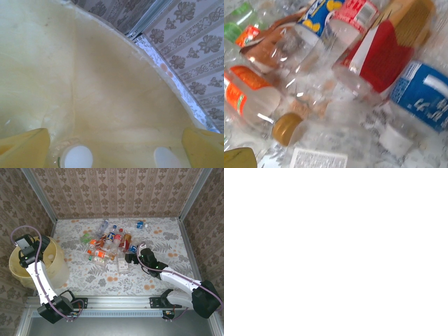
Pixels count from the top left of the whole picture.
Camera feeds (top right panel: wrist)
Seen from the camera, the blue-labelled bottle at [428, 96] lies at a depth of 173 millimetres.
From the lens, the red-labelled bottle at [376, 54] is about 208 millimetres away.
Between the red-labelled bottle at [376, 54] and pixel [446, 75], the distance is 70 millimetres.
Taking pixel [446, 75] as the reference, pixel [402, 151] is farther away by 27 millimetres.
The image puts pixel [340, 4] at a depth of 310 millimetres.
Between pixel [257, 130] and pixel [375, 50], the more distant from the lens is pixel [257, 130].
